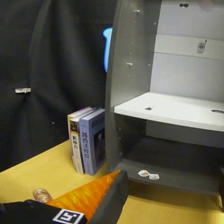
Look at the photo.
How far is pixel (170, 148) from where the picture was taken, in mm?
592 millimeters.
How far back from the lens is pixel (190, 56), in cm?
53.3 centimeters.
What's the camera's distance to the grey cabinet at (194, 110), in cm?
42.2 centimeters.
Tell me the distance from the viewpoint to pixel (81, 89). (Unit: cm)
89.7 centimeters.
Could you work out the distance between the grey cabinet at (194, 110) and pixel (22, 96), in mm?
875 millimeters.
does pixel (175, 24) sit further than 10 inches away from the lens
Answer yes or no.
Yes.
